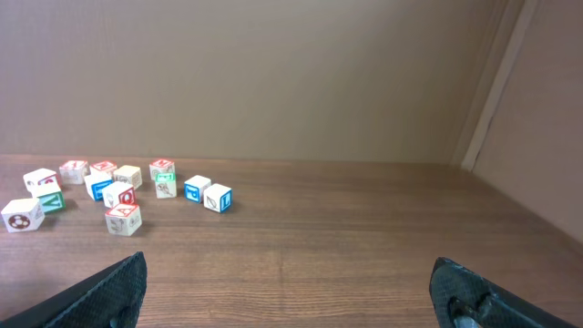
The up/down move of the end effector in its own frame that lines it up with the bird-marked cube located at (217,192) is 15.5 centimetres down.
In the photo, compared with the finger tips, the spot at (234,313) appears lower.
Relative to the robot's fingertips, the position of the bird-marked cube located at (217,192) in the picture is higher.
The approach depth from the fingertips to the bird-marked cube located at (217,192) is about 31.6 centimetres.
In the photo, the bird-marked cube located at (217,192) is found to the left of the gripper.
